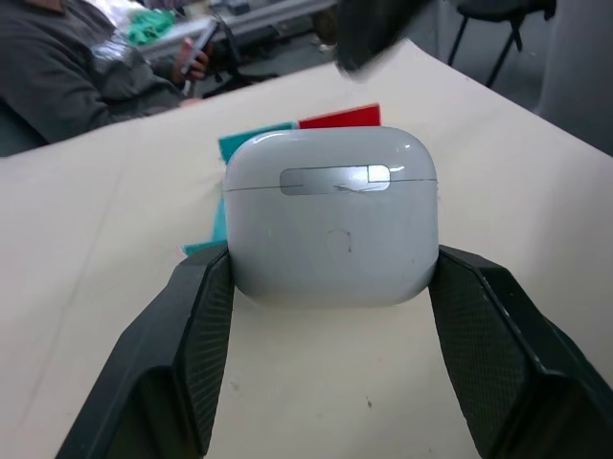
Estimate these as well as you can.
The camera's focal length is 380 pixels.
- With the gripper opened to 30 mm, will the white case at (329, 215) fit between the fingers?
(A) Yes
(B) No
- B
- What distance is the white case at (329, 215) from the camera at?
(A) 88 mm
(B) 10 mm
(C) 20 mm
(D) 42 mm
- A
